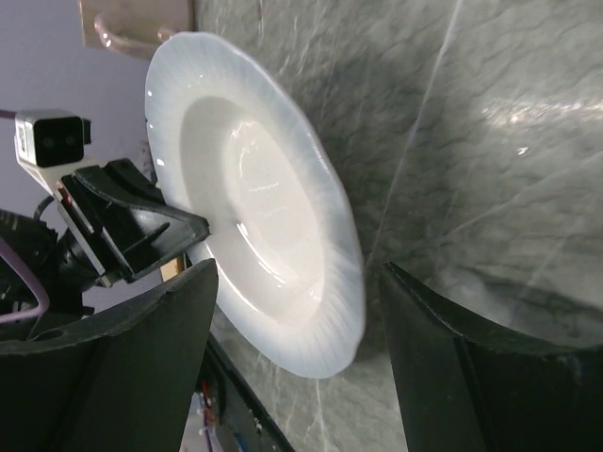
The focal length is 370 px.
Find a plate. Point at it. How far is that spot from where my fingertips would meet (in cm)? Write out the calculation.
Where the fingertips would meet: at (295, 270), depth ≈ 14.9 cm
Plate: at (241, 162), depth ≈ 24.2 cm
Ahead = object depth - fingertip depth = 24.2 - 14.9 = 9.3 cm
Right of the fingertips ≈ -3.8 cm
Down from the fingertips ≈ -5.9 cm
Total distance = √(ahead² + right² + down²) = √(9.3² + (-3.8)² + (-5.9)²) = 11.7 cm
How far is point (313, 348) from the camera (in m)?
0.196
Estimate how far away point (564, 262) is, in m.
0.116
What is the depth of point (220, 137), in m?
0.235
